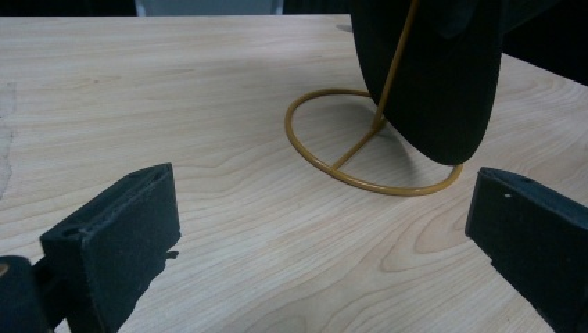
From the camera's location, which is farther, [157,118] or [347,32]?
[347,32]

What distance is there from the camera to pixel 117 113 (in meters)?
0.249

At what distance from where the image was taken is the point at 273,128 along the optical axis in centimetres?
26.2

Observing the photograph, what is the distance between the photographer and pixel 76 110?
0.245m

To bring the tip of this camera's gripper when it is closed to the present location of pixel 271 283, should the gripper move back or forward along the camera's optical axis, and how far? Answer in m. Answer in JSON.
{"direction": "forward", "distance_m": 0.039}

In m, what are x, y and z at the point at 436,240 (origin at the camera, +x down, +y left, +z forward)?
(0.046, -0.089, 0.188)

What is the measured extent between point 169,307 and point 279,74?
277 mm

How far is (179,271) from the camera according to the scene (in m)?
0.151

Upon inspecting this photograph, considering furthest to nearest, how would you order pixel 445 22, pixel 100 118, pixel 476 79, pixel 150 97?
pixel 150 97 → pixel 100 118 → pixel 445 22 → pixel 476 79

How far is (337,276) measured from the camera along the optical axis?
0.160m

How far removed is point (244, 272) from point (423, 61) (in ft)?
0.573

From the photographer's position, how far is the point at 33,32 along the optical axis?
35.1 centimetres

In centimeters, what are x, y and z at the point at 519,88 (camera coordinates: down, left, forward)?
(-11.3, -32.2, 42.7)

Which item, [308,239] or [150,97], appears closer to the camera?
[308,239]

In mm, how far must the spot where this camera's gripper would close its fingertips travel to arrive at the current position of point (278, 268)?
68

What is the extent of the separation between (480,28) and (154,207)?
162mm

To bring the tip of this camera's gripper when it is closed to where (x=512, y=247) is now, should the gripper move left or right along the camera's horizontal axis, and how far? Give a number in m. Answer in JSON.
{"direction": "right", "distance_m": 0.041}

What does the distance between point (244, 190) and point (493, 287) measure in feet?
0.514

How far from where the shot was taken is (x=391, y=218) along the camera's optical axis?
0.198m

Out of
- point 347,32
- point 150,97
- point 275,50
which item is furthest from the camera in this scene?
point 347,32

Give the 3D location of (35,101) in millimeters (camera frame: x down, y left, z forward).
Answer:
(-54, 214, 246)

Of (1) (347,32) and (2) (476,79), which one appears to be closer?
(2) (476,79)

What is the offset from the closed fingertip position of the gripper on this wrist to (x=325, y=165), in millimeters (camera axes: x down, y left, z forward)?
(-8, -13, 110)

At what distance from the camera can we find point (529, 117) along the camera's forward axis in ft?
1.159

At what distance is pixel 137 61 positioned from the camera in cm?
32.8

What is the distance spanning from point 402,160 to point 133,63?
0.294 meters

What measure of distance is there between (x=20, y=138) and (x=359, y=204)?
242mm
